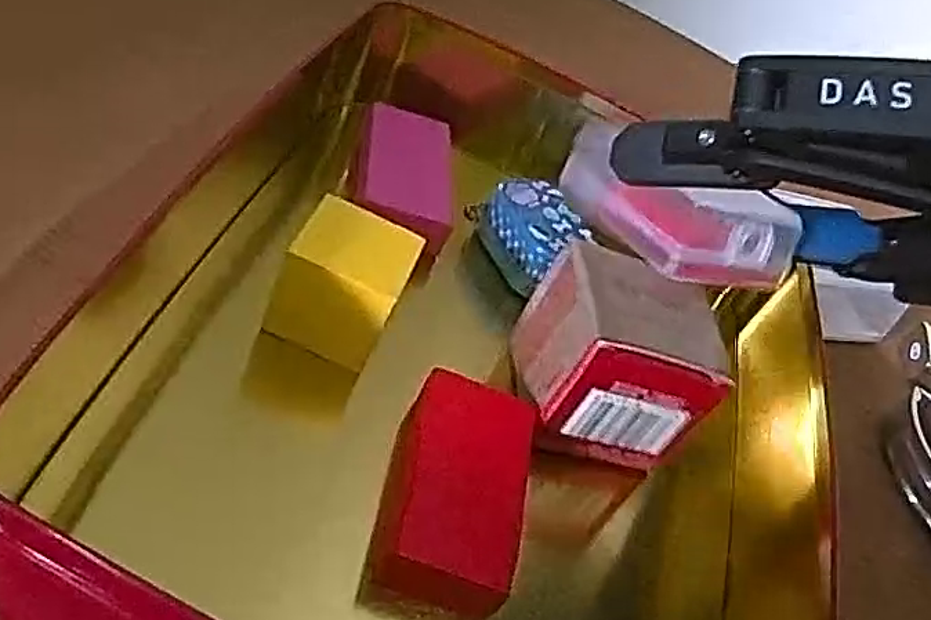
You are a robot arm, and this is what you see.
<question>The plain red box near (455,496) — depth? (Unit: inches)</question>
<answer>It's 7.5 in away.</answer>
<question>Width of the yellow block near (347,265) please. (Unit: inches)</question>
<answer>Just about 1.1 in.</answer>
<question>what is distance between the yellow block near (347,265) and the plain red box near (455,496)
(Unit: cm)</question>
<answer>Around 6.1 cm, point to point.</answer>
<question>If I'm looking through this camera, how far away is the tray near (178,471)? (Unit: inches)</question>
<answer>Close to 7.6 in.</answer>
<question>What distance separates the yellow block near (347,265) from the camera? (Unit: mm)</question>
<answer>About 203 mm.</answer>
